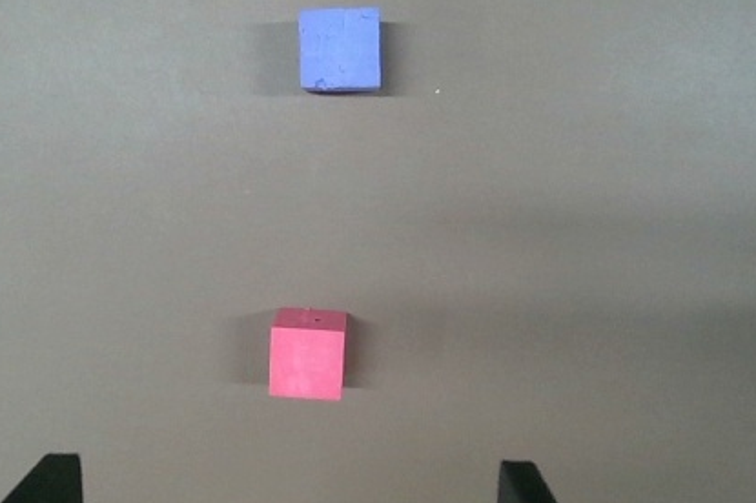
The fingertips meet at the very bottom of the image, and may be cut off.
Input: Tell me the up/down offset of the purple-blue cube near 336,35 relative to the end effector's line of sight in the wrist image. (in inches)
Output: Up 7.0 inches.
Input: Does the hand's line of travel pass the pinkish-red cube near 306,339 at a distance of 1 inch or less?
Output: No.
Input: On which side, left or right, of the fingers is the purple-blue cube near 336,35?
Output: Right.
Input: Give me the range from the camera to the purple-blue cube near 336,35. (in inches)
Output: 21.0 inches.
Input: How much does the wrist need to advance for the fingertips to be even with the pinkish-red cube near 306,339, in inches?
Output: 15.8 inches.
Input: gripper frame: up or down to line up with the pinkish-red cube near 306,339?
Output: Down.
